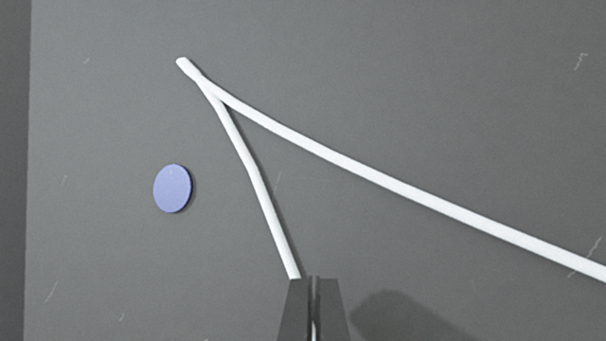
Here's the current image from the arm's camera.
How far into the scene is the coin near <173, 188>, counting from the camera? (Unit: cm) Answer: ~17.7 centimeters
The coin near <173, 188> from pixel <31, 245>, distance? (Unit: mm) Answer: ~99 millimeters
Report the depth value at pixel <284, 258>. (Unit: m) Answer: ~0.148 meters
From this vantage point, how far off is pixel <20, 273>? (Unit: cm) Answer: ~166.4 centimeters
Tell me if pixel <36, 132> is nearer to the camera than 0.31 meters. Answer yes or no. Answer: Yes
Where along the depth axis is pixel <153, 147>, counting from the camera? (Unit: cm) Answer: ~18.7 centimeters
